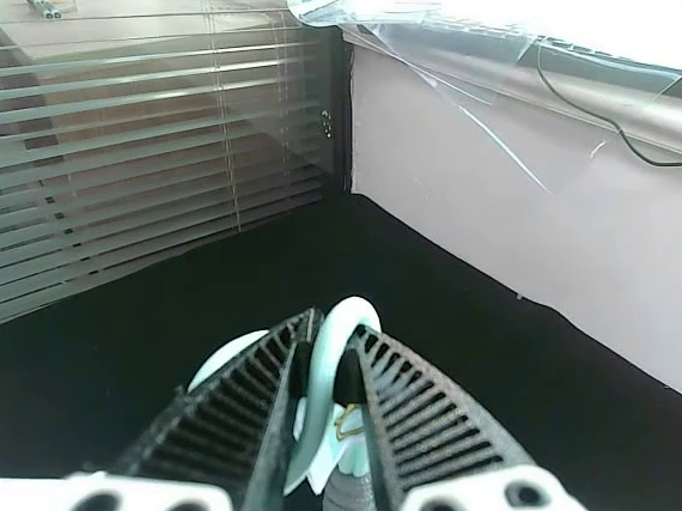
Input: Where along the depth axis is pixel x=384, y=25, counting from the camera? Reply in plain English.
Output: Roughly 23.1in.
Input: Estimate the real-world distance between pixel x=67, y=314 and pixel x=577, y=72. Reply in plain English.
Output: Estimated: 24.2in.
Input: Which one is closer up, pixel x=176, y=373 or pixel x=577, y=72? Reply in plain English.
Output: Pixel x=577, y=72 is closer.
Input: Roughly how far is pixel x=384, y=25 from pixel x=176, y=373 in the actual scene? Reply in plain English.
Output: Just about 17.1in.
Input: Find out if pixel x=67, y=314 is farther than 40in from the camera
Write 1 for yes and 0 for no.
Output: 0
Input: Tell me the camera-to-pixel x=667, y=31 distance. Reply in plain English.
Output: Close to 19.7in.
